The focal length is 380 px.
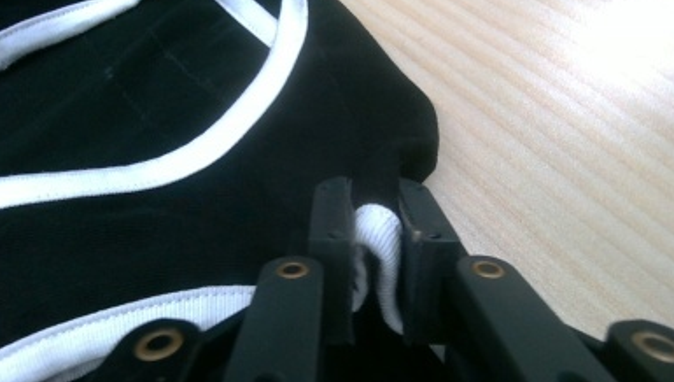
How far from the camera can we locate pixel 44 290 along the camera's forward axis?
0.09m

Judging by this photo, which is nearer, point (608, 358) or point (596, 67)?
point (608, 358)

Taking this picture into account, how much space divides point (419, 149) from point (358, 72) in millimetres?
40

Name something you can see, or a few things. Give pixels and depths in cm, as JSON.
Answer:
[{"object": "black cloth", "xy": [139, 218], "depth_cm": 10.4}]

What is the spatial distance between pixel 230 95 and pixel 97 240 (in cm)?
6.1

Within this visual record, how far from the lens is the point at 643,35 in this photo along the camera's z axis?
142 millimetres

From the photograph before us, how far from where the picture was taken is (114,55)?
145mm

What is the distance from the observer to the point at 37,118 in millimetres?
131

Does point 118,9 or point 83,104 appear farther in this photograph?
point 118,9

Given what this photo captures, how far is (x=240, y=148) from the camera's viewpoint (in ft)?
0.38

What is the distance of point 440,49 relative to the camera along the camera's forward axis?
5.73 inches

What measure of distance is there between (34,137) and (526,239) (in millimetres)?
161

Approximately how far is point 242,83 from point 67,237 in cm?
7.1

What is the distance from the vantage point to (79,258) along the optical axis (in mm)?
97

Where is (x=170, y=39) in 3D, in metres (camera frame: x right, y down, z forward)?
(-0.066, -0.060, 0.149)

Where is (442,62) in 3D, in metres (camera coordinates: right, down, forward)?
(0.040, -0.049, 0.143)

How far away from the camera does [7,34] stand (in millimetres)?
148

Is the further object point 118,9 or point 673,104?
point 118,9
